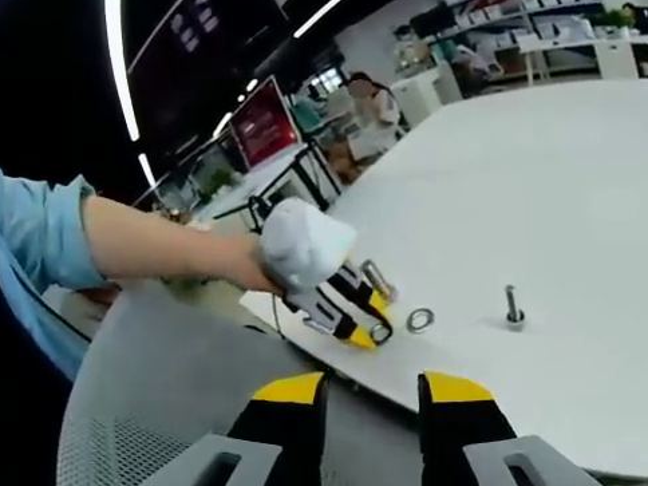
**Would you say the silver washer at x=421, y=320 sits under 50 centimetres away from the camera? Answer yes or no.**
yes

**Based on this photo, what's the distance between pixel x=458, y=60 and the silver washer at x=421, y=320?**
437.8 centimetres

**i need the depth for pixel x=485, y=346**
24.3 centimetres

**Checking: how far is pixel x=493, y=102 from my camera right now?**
84.1 centimetres

